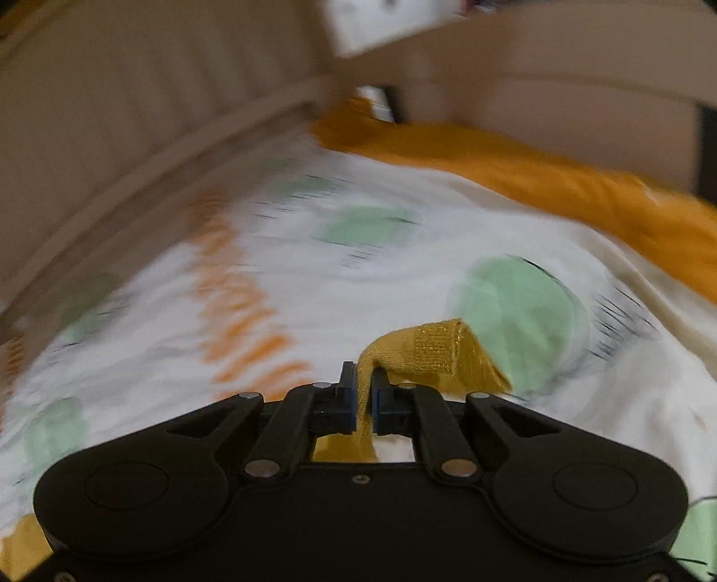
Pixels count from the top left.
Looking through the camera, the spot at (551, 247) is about twenty-six centimetres away.
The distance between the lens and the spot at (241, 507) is five centimetres.
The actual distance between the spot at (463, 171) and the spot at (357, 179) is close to twenty-one centimetres.
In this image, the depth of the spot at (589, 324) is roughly twenty-one centimetres.
